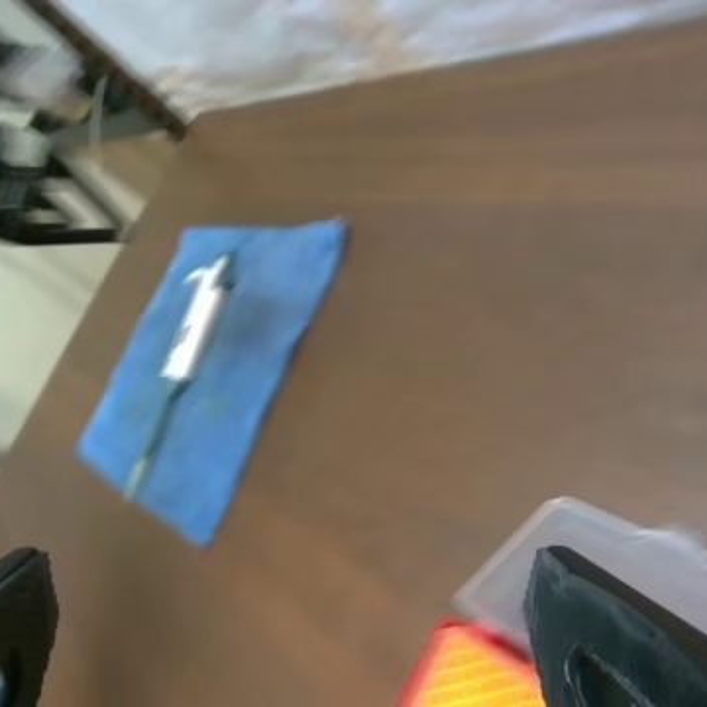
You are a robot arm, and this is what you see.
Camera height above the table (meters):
0.348
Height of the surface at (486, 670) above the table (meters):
0.059
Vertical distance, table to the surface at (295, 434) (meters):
0.000
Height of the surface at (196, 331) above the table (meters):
0.020
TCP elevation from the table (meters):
0.274
